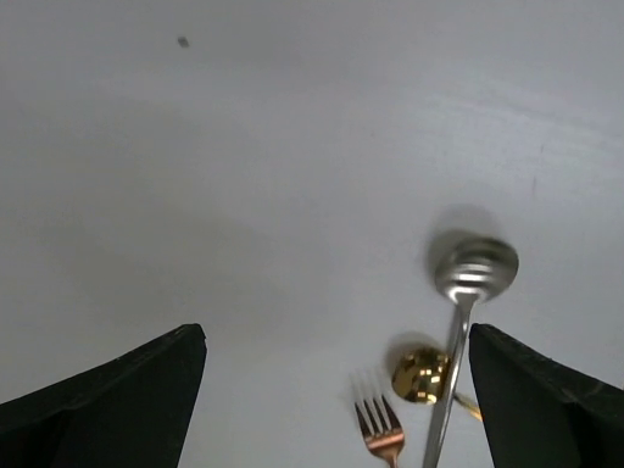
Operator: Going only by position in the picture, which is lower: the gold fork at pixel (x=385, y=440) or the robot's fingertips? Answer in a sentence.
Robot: In the picture, the gold fork at pixel (x=385, y=440) appears lower than the robot's fingertips.
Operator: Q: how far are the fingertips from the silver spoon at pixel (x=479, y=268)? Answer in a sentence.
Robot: Distance from the claw tips to the silver spoon at pixel (x=479, y=268) is estimated at 14.7 centimetres.
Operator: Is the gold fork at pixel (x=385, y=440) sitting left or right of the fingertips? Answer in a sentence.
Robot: The side of the gripper that the gold fork at pixel (x=385, y=440) is on is the right.
